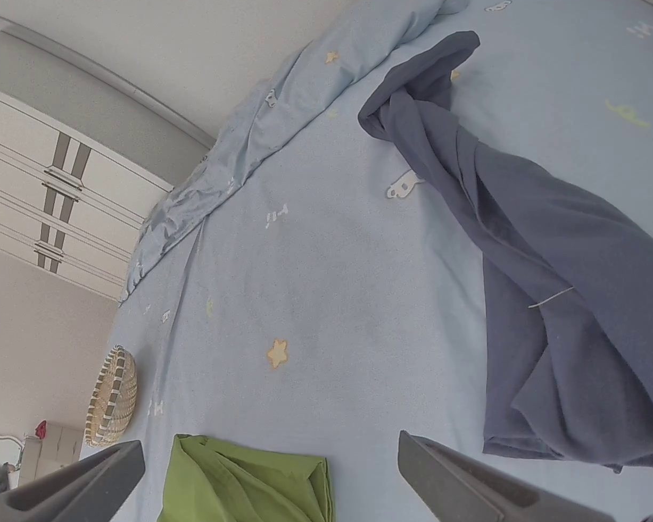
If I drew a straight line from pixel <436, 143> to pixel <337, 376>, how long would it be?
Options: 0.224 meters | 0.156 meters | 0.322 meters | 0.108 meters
0.224 meters
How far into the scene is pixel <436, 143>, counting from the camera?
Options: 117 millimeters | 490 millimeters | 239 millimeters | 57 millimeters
239 millimeters
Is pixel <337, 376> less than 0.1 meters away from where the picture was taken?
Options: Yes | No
No
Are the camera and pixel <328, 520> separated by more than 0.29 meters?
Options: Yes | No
No
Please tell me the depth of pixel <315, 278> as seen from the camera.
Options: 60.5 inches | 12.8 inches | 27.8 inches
12.8 inches
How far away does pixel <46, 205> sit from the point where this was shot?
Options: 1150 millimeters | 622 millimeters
1150 millimeters
